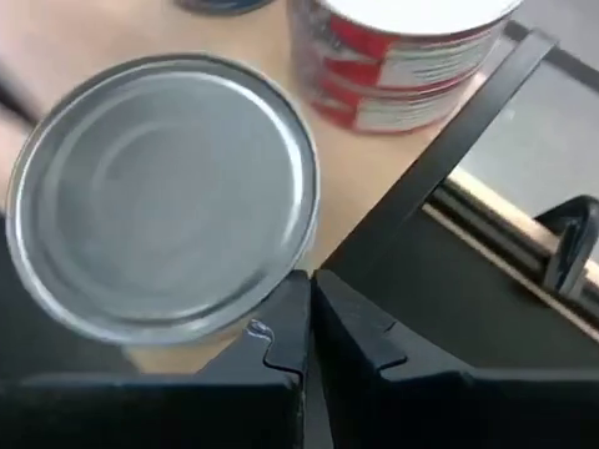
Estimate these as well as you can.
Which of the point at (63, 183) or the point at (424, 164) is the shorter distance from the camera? The point at (63, 183)
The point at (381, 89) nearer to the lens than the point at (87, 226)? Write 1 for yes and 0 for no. 0
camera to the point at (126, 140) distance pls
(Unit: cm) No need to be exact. 11 cm
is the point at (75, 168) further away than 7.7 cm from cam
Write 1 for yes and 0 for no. 1
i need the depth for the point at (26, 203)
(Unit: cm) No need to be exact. 11 cm
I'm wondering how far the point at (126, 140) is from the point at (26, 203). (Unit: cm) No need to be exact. 3 cm
